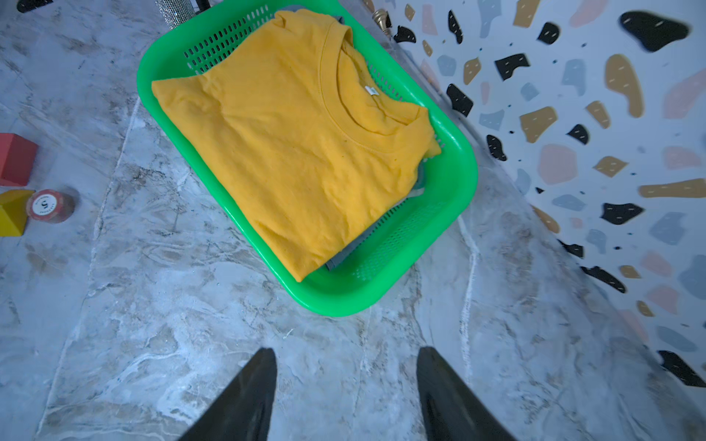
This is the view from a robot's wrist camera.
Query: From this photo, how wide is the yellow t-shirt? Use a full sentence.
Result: Side to side, the width of the yellow t-shirt is about 22.8 cm.
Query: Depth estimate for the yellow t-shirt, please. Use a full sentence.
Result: The camera is separated from the yellow t-shirt by 28.8 cm.
